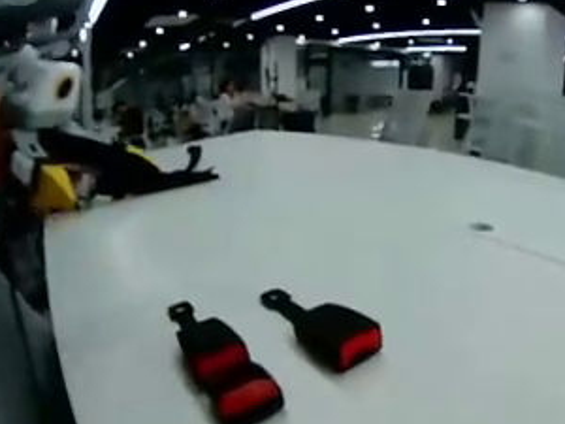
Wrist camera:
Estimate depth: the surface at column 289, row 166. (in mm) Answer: It's roughly 1111 mm from the lens.
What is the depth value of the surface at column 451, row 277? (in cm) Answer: I'd estimate 43.2 cm.
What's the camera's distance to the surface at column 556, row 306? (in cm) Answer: The camera is 34.4 cm from the surface at column 556, row 306.
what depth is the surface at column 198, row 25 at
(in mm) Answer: I'd estimate 6342 mm.
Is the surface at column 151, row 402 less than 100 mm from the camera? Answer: no
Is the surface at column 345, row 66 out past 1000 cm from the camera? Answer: no
